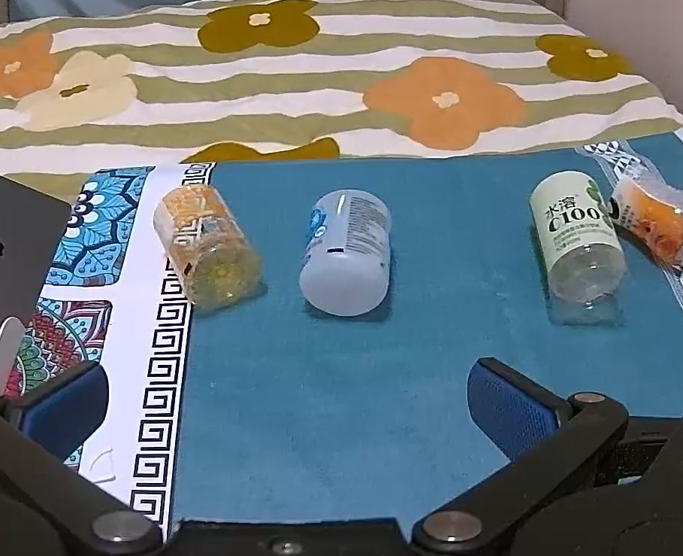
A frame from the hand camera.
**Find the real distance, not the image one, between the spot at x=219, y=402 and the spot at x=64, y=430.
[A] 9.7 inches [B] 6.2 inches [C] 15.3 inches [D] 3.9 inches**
A

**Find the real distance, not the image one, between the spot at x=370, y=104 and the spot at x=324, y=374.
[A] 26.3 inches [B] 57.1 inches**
A

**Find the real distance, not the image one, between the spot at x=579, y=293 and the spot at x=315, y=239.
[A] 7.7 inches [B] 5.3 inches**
A

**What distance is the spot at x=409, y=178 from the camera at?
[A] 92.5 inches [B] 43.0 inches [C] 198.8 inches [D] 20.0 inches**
D

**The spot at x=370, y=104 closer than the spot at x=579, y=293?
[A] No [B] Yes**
A

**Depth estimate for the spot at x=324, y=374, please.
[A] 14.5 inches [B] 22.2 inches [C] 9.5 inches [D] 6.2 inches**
A

